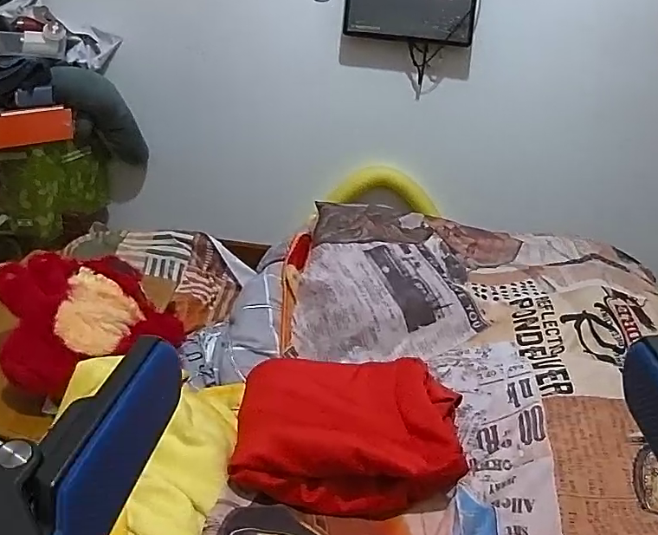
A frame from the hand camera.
Estimate depth: the folded red garment located at (346,439).
491 mm or so.

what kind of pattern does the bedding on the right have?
it has a printed newspaper-style pattern with lettering and pictures.

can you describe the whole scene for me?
it's a bed against a pale wall, with folded and crumpled cloth and a fluffy plush thing lying on it. a dark screen hangs on the wall above, and a pile of assorted stuff is stacked up on the left. parts of a blue and black gripper stick in from the sides.

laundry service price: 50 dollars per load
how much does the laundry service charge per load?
it charges 50 dollars per load.

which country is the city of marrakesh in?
marrakesh is in morocco.

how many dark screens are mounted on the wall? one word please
one

